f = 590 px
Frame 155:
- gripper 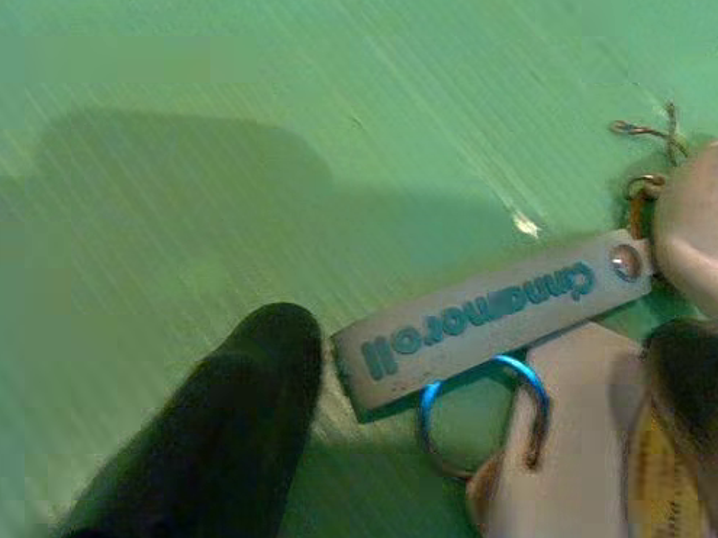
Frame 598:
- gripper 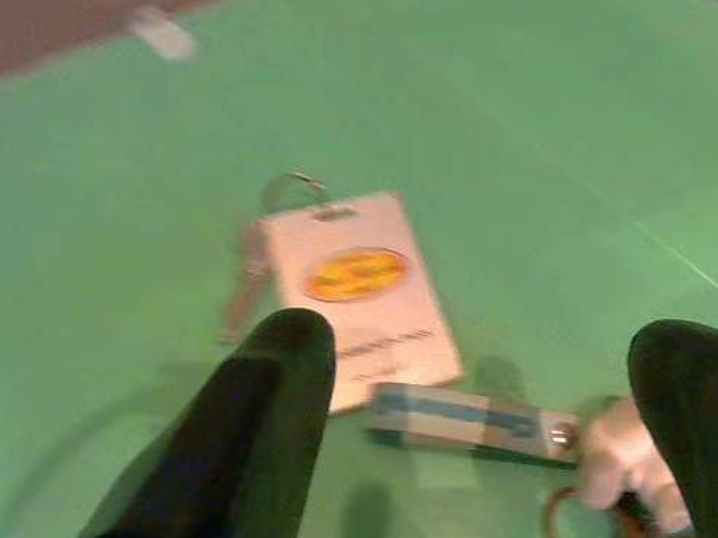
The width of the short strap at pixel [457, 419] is 16 millimetres.
